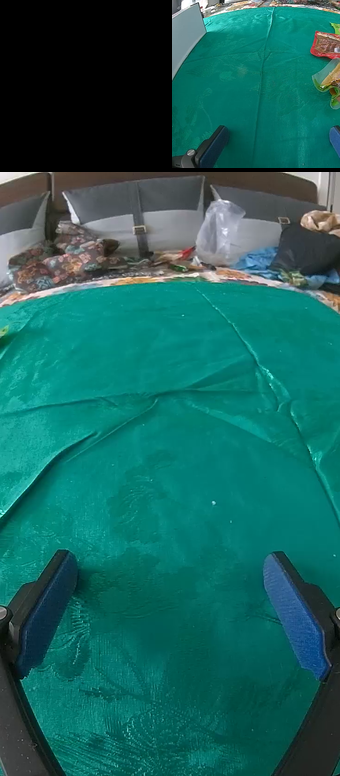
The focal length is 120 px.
Query: What's the camera's distance to the green bedspread at 257,75?
Result: ~158 millimeters
Query: distance from camera to the surface at 317,125?
Result: ~101 millimeters
Query: What's the spatial distance between the green bedspread at 257,75 and the surface at 270,128?
Result: ~74 millimeters
